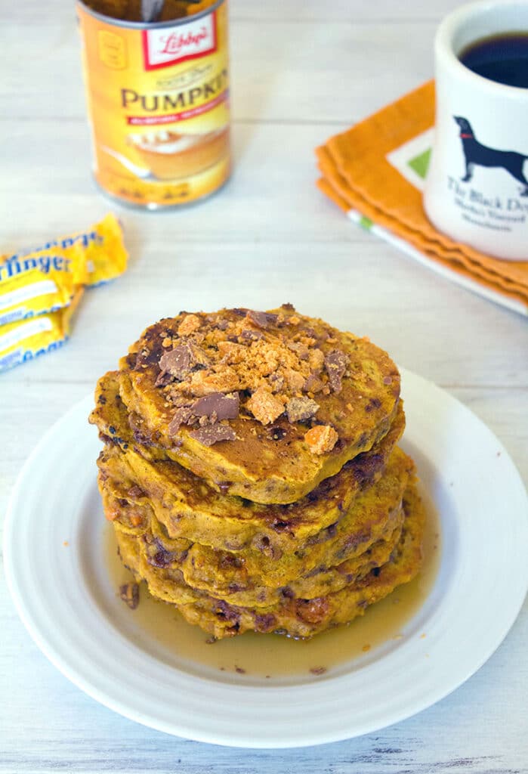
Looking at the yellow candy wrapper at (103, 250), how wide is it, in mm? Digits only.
35
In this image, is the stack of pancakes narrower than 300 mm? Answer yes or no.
Yes
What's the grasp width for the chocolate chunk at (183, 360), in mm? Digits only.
12
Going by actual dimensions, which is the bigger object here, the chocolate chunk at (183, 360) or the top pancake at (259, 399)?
top pancake
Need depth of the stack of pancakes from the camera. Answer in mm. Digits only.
548
